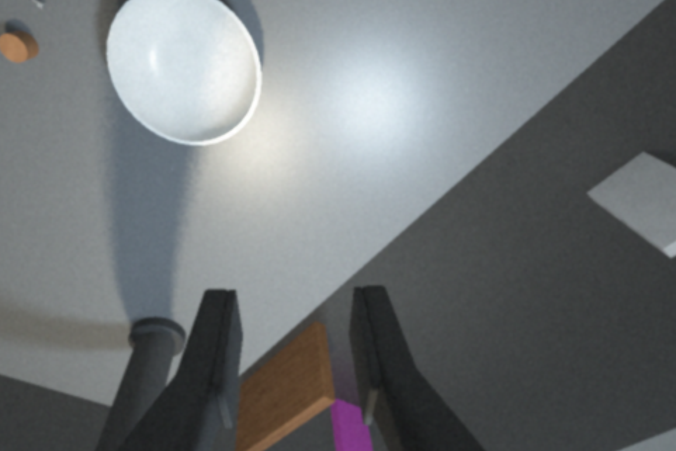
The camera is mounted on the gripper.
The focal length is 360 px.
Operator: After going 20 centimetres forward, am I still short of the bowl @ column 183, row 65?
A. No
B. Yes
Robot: B.
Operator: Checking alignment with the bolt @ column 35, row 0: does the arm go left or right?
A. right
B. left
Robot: B.
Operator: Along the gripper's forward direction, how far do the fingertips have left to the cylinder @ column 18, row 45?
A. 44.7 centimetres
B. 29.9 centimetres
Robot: B.
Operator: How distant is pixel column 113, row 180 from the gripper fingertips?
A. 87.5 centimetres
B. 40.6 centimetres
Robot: B.
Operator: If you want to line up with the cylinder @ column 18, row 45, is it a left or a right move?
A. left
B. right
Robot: A.
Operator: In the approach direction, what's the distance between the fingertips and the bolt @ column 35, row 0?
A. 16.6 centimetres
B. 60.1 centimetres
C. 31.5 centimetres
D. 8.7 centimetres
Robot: C.
